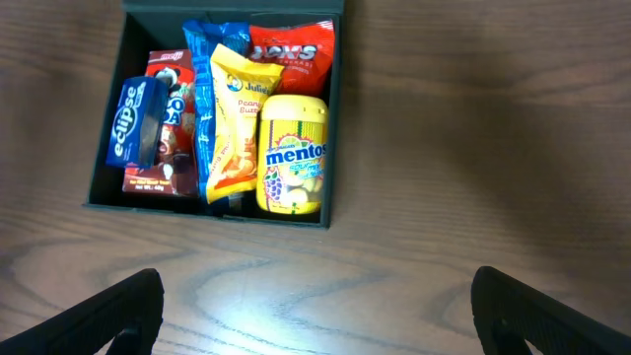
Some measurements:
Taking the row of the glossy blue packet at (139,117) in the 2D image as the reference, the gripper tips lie below it.
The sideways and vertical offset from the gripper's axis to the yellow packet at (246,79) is 5 cm left and 4 cm up.
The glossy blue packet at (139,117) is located 23 cm from the end effector's fingertips.
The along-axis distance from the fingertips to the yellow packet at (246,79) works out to 19 cm.
